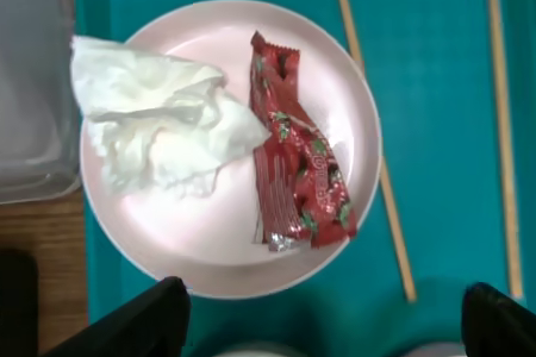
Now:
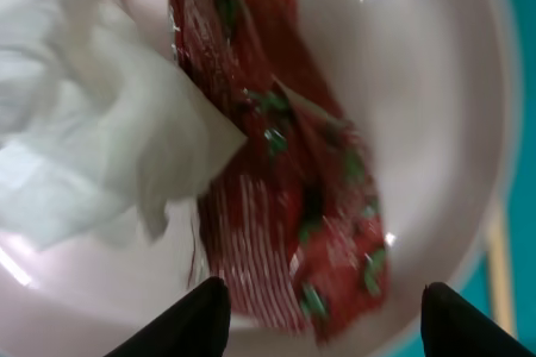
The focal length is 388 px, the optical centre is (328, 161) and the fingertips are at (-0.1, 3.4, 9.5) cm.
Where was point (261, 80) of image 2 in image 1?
[275, 107]
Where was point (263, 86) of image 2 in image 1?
[277, 109]
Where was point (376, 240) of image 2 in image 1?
[344, 197]
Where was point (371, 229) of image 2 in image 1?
[339, 189]
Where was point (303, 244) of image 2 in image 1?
[299, 183]
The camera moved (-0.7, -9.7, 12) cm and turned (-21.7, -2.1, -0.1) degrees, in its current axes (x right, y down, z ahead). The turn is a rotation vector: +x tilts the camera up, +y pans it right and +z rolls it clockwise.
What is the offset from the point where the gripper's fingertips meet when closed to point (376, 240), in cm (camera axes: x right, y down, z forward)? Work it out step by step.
Match in image 1: (344, 197)
Lens distortion: small
Corrected for the turn = (344, 197) rotated by (21.7, 2.1, 0.1) degrees = (359, 47)
Disparity in y = 47 - 240 = -193 px
Pixels from centre = 47 - 161 = -114 px
Depth = (focal length · move down - pixels from centre · move ahead) / disparity = (388 · (-9.7) - (-114) · 12) / (-193) = (-3763.6 - (-1368)) / (-193) = -2395.6 / (-193) = 12.4 cm
Right of the camera = (x - centre x) · depth / focal length = (376 - 328) · 12.4 / 388 = 1.5 cm
Down from the camera = (y - centre y) · depth / focal length = (240 - 161) · 12.4 / 388 = 2.5 cm
From the fingertips = (right, down, depth) - fingertips = (1.5, 2.5, 12.4) - (-0.1, 3.4, 9.5) = (1.6, -0.9, 2.9) cm
Is that point where the fingertips would close? no
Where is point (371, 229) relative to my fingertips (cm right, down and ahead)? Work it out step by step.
Match in image 1: (339, 189)
Lens distortion: small
Corrected for the turn = (339, 189) rotated by (21.7, 2.1, 0.1) degrees = (354, 38)
Disparity in y = 38 - 229 = -191 px
Pixels from centre = 38 - 161 = -123 px
Depth = (focal length · move down - pixels from centre · move ahead) / disparity = (388 · (-9.7) - (-123) · 12) / (-191) = (-3763.6 - (-1476)) / (-191) = -2287.6 / (-191) = 12.0 cm
Right of the camera = (x - centre x) · depth / focal length = (371 - 328) · 12.0 / 388 = 1.3 cm
Down from the camera = (y - centre y) · depth / focal length = (229 - 161) · 12.0 / 388 = 2.1 cm
From the fingertips = (right, down, depth) - fingertips = (1.3, 2.1, 12.0) - (-0.1, 3.4, 9.5) = (1.4, -1.3, 2.5) cm
Is that point where the fingertips would close? no
